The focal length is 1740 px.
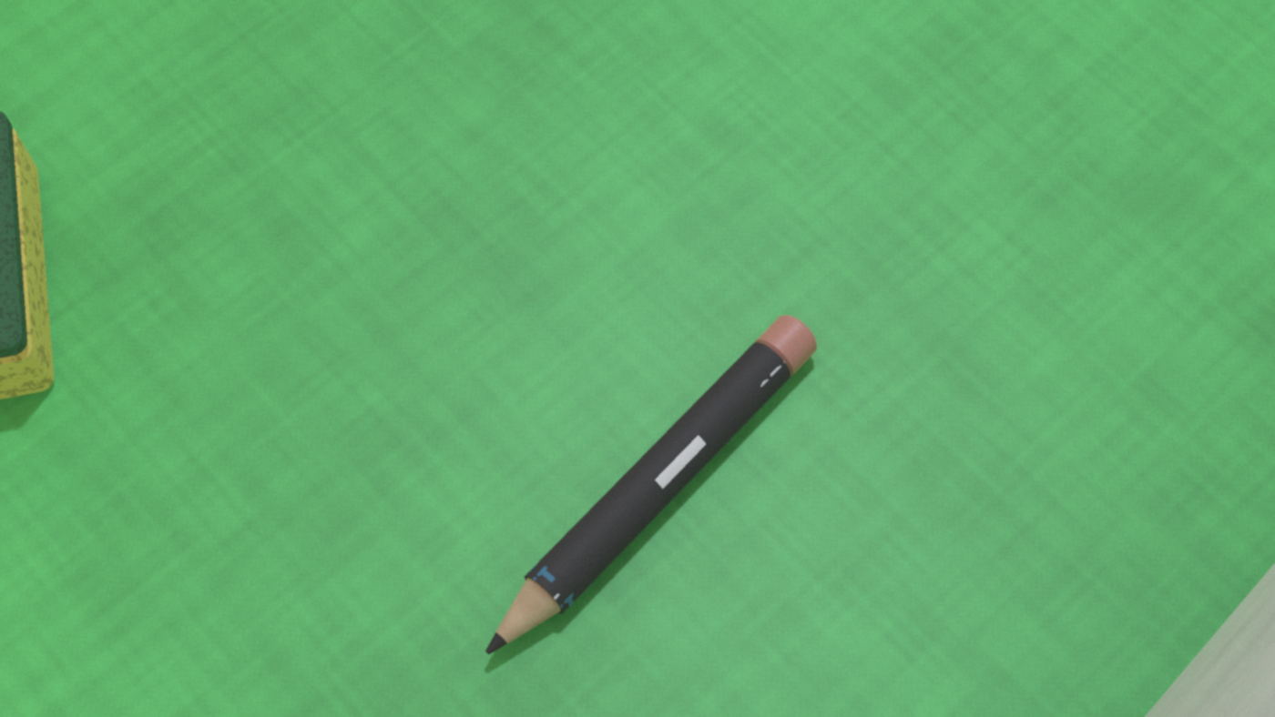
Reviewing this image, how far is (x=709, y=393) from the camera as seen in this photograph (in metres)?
0.409

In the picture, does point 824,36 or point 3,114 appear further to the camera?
point 824,36

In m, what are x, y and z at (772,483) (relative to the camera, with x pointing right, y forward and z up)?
(0.032, 0.410, -0.030)

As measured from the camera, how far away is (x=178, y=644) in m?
0.394

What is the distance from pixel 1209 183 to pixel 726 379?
140 millimetres

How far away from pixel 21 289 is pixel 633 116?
0.520ft

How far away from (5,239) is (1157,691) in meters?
0.285

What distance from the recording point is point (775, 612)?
1.301 ft

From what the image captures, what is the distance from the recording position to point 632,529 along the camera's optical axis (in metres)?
0.395

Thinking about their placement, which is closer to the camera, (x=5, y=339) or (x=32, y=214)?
(x=5, y=339)

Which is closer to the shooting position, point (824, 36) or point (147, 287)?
point (147, 287)

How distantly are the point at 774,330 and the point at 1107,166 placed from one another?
0.340 feet

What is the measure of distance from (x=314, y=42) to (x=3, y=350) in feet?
0.402

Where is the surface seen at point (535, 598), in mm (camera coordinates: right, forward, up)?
(-23, 387, -54)

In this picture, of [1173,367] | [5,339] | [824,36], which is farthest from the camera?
[824,36]

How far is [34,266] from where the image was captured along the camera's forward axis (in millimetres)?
423

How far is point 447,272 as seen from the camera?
1.428 feet

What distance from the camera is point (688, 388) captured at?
42.1 centimetres

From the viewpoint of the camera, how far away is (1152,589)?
0.398 metres

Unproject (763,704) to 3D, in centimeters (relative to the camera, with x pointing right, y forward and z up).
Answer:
(2.8, 38.7, -7.7)

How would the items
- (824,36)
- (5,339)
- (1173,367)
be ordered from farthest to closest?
1. (824,36)
2. (1173,367)
3. (5,339)

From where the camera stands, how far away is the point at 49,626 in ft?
1.298

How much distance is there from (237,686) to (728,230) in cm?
16.3
